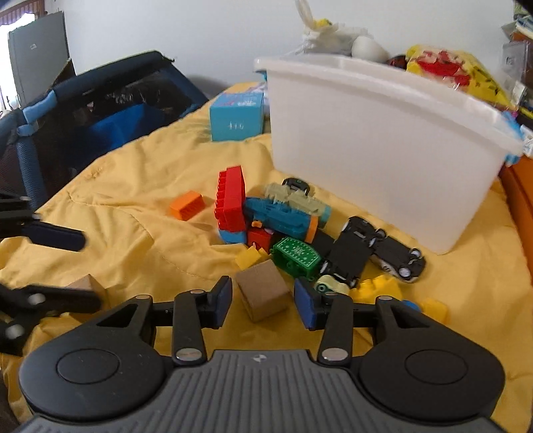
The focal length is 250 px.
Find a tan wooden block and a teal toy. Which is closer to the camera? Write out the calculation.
Tan wooden block: pixel (262, 290), depth ≈ 15.2 cm
Teal toy: pixel (286, 215), depth ≈ 19.0 cm
Depths: 15.2 < 19.0
Answer: tan wooden block
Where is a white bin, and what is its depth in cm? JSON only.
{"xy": [376, 160], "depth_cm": 19.4}
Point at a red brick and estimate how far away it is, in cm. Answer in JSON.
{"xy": [231, 202], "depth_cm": 18.9}
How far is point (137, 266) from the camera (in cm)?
19.2
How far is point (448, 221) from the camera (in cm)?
17.2
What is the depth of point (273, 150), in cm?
28.5
